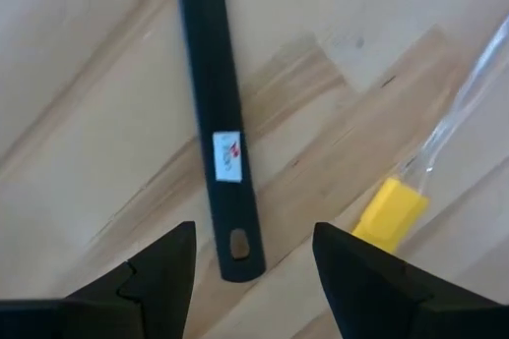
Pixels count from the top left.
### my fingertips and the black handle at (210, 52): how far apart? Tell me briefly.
approx 0.082 metres

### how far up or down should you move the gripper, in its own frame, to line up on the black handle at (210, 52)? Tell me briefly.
Shift 0.060 metres up.

